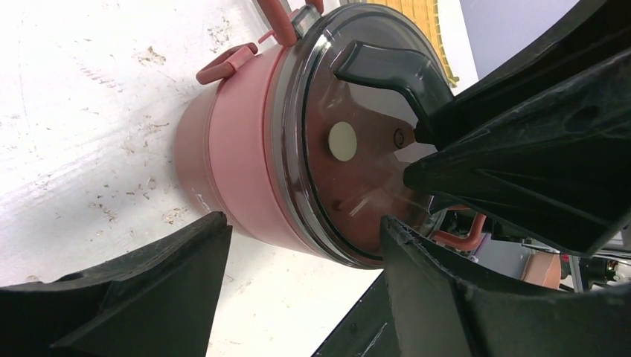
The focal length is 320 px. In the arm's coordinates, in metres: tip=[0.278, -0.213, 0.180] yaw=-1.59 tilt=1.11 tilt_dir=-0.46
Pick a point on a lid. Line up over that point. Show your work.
Lid: pixel (344, 146)
Where the gripper would land: (302, 218)
Error right in the picture ≈ 0.017 m
Error up in the picture ≈ 0.034 m
Picture right, in the arm's axes = (cos(yaw), sin(yaw)) = (cos(-1.59), sin(-1.59)) = (-0.019, -1.000)
Picture up, in the arm's axes = (-sin(yaw), cos(yaw)) = (1.000, -0.019)
Move = error right · picture right + error up · picture up = 0.017 · (-0.019, -1.000) + 0.034 · (1.000, -0.019) = (0.034, -0.018) m
Target = tip + move = (0.278, -0.213) + (0.034, -0.018) = (0.312, -0.231) m
Distance to move = √(0.034² + (-0.018)²) = 0.038 m
Lined up before moving (within 0.02 m)? 0.038 ≥ 0.02, so no
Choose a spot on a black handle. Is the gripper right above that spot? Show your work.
Black handle: pixel (397, 70)
Where the gripper would land: (302, 218)
Error right in the picture ≈ 0.019 m
Error up in the picture ≈ 0.063 m
Picture right, in the arm's axes = (cos(yaw), sin(yaw)) = (cos(-1.59), sin(-1.59)) = (-0.019, -1.000)
Picture up, in the arm's axes = (-sin(yaw), cos(yaw)) = (1.000, -0.019)
Move = error right · picture right + error up · picture up = 0.019 · (-0.019, -1.000) + 0.063 · (1.000, -0.019) = (0.063, -0.020) m
Target = tip + move = (0.278, -0.213) + (0.063, -0.020) = (0.341, -0.233) m
Distance to move = √(0.063² + (-0.020)²) = 0.066 m
Lined up (within 0.02 m)? 0.066 ≥ 0.02, so no
